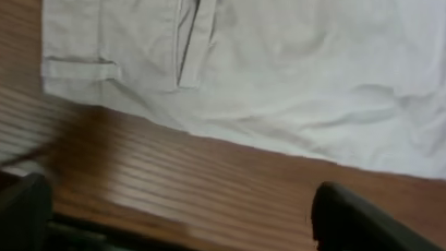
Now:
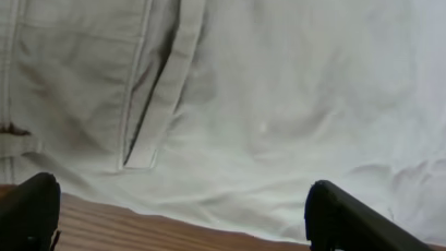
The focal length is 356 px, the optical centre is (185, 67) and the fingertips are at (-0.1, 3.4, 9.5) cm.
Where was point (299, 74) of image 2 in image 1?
[298, 6]
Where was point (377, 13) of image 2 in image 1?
out of view
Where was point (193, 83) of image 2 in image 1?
[220, 16]
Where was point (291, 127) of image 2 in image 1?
[300, 48]
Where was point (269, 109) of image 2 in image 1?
[281, 33]
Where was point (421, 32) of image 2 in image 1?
out of view
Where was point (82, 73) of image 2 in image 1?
[144, 15]
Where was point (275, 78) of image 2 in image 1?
[280, 8]
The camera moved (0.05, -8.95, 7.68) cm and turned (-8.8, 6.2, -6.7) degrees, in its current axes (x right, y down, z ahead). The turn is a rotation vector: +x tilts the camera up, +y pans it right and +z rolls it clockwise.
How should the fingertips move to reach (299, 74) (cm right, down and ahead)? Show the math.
Match in image 1: (298, 6)
Lens distortion: small
With the camera's turn undone = (298, 6) rotated by (8.8, -6.2, 6.7) degrees = (270, -38)
Shift in y = -38 − 74 = -112 px
Pixels from centre = -38 − 67 = -105 px
Depth = (focal length × move down − pixels from centre × move ahead) ÷ shift = (356 × (-8.95) − (-105) × 7.68) ÷ (-112) = (-3186.2 − (-806.4)) ÷ (-112) = -2379.8 ÷ (-112) = 21.2 cm
Right of the camera = (x − centre x) × depth ÷ focal length = (299 − 185) × 21.2 ÷ 356 = 6.8 cm
Down from the camera = (y − centre y) × depth ÷ focal length = (74 − 67) × 21.2 ÷ 356 = 0.4 cm
From the fingertips = (right, down, depth) − fingertips = (6.8, 0.4, 21.2) − (-0.1, 3.4, 9.5) = (6.9, -3.0, 11.7) cm
Is that point where the fingertips would close? no
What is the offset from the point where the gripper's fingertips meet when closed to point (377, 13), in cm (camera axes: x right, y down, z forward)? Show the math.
Match in image 1: out of view, so can't triangulate
Estimated depth ≈ 21.4 cm
Right of the camera ≈ 11.7 cm
Down from the camera ≈ -3.3 cm
From the fingertips = (right, down, depth) − fingertips = (11.7, -3.3, 21.4) − (-0.1, 3.4, 9.5) = (11.8, -6.7, 11.9) cm
Is that point where the fingertips would close? no
